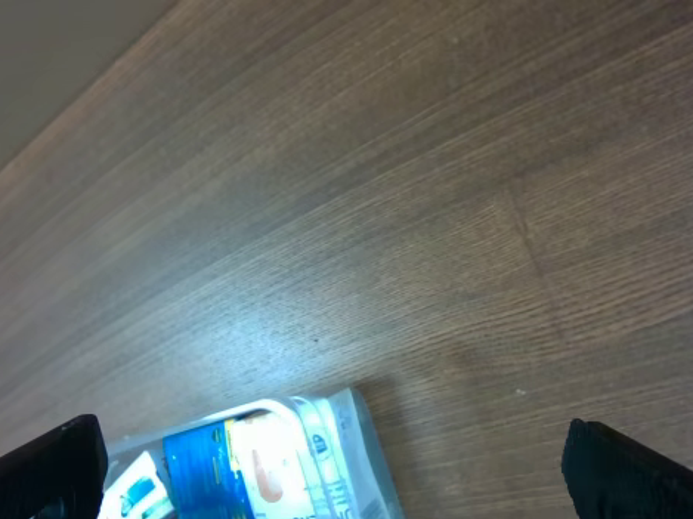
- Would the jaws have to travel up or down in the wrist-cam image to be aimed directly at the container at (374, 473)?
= down
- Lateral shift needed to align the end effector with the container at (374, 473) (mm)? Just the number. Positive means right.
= 16
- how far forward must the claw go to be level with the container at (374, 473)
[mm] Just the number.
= 151
